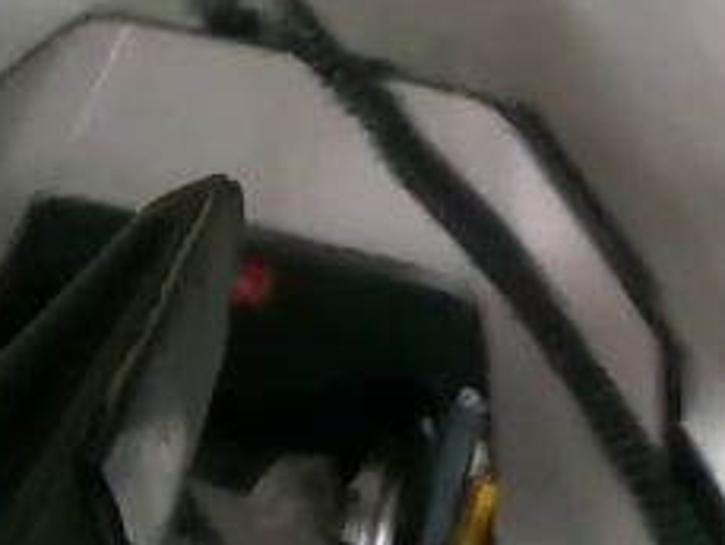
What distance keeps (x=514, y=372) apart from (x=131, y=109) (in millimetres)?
240

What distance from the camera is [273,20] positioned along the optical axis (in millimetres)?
543

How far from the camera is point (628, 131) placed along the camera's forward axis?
0.702 meters

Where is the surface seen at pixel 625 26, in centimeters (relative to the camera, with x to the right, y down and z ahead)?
(18.3, -17.1, 69.4)

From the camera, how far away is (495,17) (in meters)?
0.728

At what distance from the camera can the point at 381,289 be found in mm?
523

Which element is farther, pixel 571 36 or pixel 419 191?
pixel 571 36

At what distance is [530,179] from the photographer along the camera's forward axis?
494 millimetres

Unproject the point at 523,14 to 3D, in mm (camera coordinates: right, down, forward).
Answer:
(115, -184, 720)

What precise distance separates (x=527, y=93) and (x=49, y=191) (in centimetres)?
32.7

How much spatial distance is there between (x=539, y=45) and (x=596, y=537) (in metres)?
0.364

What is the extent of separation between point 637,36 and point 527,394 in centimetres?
31.2

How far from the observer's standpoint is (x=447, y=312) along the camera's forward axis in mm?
513

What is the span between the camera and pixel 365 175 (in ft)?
1.711

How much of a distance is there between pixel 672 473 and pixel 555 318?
3.79 inches

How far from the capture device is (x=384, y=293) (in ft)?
1.714

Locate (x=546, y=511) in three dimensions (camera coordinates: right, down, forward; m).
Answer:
(0.091, 0.119, 0.506)

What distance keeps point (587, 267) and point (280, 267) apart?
6.13 inches

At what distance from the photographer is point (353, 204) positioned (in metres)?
0.525
